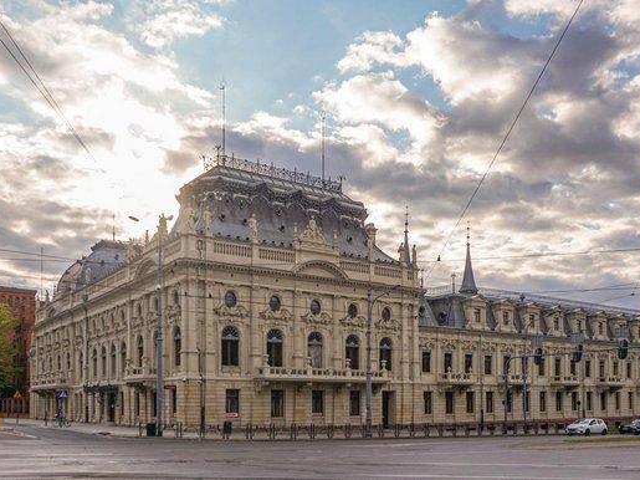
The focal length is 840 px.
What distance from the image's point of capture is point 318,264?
67.5 m

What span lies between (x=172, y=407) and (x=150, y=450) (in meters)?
28.3

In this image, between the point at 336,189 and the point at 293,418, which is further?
the point at 336,189

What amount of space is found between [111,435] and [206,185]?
23.1 m

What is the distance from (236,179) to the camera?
6924cm

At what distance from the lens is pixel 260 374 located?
62638 mm

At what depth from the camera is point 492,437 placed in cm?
5550

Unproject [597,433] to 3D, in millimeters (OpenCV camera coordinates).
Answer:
(20283, 14151, 62261)

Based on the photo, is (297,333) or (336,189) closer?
(297,333)

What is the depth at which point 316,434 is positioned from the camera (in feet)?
183

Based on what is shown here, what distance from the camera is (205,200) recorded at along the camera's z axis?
67008 millimetres

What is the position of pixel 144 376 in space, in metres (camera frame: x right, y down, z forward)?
(-13.30, 10.33, 63.79)

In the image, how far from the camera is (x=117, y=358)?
73.9m

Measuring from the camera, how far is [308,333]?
2635 inches

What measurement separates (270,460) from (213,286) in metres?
33.4

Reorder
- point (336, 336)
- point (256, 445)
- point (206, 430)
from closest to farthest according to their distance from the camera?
point (256, 445)
point (206, 430)
point (336, 336)

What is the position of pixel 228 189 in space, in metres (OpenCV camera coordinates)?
(-7.42, -4.06, 67.98)

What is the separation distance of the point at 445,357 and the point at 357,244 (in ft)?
47.0

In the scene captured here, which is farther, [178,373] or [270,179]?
[270,179]

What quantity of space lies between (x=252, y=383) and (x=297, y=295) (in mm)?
7893

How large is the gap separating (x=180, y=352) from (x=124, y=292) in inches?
504

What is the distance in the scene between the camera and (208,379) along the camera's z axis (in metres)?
60.4

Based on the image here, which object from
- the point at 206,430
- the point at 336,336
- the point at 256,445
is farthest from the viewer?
the point at 336,336
